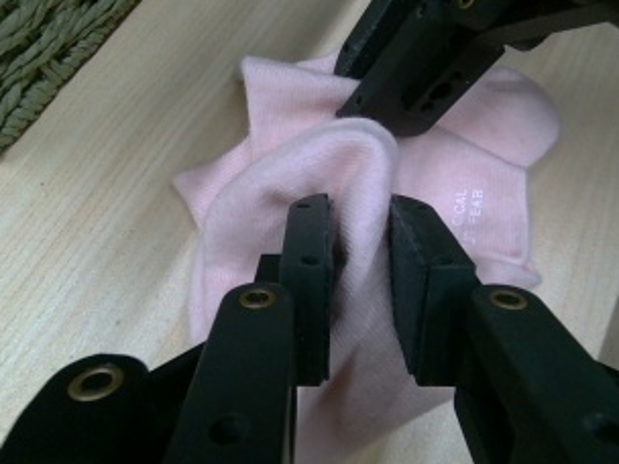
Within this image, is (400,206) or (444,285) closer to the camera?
(444,285)

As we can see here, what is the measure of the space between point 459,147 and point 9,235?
130mm

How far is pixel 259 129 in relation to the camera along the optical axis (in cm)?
11.7

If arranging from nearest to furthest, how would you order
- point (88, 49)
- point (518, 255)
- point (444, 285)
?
point (444, 285) < point (518, 255) < point (88, 49)

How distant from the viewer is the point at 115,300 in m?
0.12

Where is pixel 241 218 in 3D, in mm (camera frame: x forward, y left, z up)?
(107, 16, 3)

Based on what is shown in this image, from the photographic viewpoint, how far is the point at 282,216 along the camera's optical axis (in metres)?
0.11

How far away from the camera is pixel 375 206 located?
9.3 centimetres

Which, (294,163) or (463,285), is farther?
(294,163)

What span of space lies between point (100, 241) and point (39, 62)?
0.05 m

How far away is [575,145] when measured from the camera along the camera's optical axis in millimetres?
140

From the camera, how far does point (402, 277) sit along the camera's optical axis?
86mm

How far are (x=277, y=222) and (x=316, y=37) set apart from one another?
78mm

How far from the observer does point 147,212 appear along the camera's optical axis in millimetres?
129

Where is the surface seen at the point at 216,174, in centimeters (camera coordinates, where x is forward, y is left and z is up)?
(12.8, 2.6, 1.7)

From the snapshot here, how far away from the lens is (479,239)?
0.12 metres

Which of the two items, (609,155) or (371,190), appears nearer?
(371,190)

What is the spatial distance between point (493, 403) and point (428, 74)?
0.217 ft

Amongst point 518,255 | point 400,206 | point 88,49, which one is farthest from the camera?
point 88,49

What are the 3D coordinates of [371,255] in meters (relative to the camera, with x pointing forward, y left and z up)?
(0.092, -0.013, -0.005)

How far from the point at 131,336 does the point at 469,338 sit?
8.8 cm

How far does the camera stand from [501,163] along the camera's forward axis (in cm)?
12.7

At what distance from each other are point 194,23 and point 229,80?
0.03 metres
